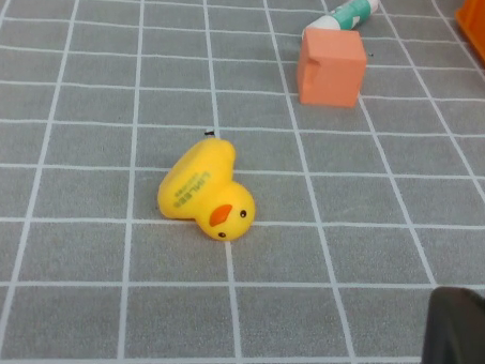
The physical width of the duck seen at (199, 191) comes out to 0.045 metres.
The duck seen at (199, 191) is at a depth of 0.303 metres.
